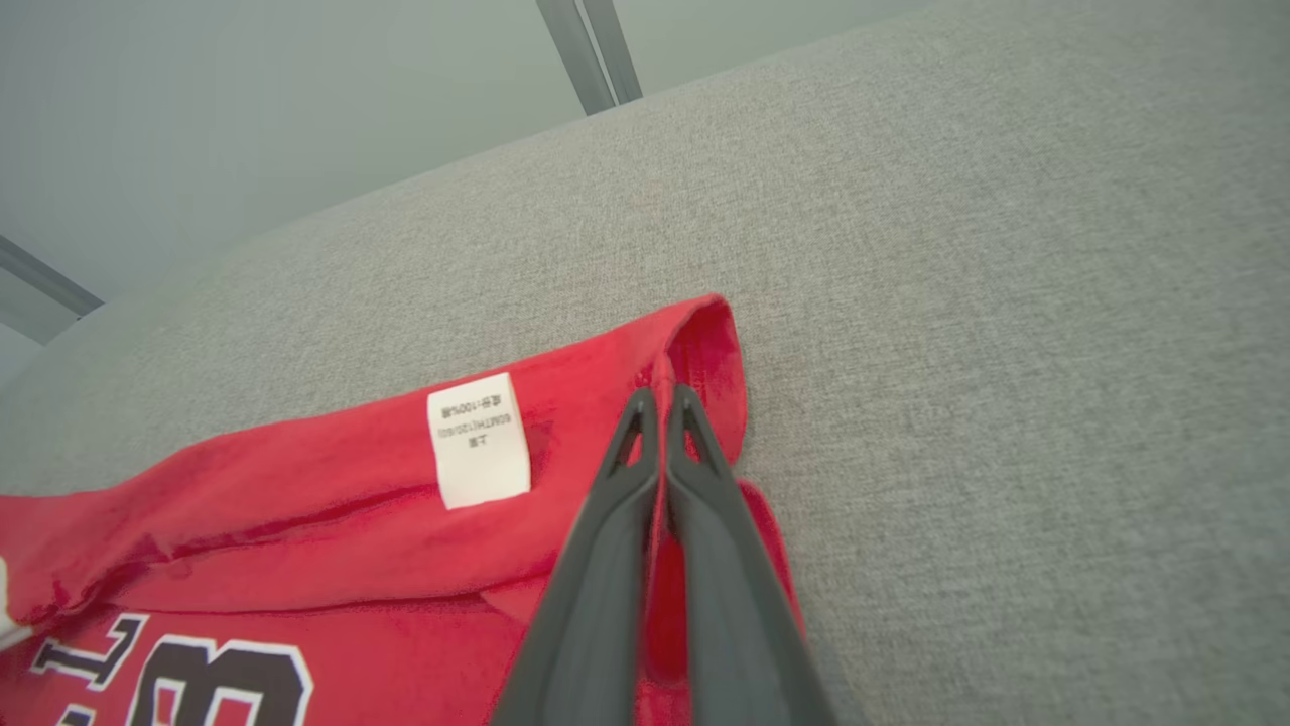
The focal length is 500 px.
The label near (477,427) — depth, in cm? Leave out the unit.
12.8

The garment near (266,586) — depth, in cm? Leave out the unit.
15.3

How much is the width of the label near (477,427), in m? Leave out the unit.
0.024

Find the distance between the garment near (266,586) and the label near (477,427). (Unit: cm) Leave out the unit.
9.8

